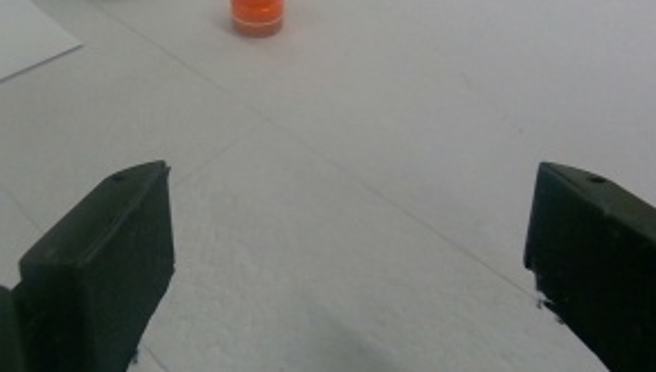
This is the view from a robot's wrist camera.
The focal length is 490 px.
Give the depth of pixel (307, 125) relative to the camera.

Approx. 20 centimeters.

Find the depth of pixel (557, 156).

Approx. 20 centimeters.

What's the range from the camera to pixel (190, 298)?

Approx. 15 centimeters.

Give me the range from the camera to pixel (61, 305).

Approx. 6 centimeters.

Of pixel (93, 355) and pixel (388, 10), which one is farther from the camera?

Pixel (388, 10).

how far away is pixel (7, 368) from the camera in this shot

Approx. 5 centimeters.

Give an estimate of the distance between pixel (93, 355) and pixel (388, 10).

Approx. 24 centimeters.

